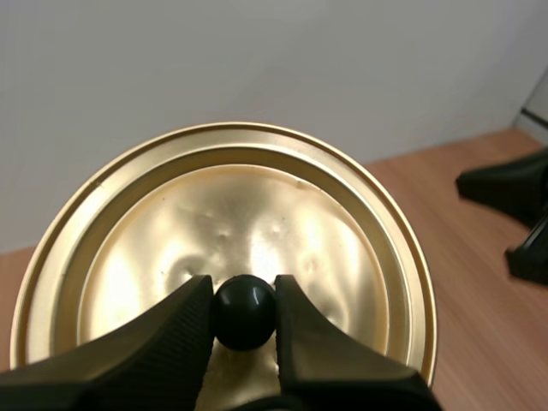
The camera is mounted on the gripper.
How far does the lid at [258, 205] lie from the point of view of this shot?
166 mm.
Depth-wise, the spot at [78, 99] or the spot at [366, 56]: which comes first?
The spot at [78, 99].
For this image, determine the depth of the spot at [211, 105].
409 mm.
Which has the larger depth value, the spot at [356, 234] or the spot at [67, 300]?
The spot at [356, 234].
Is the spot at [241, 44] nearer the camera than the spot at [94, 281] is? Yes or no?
No.
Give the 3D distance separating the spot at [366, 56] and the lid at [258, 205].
364 mm.
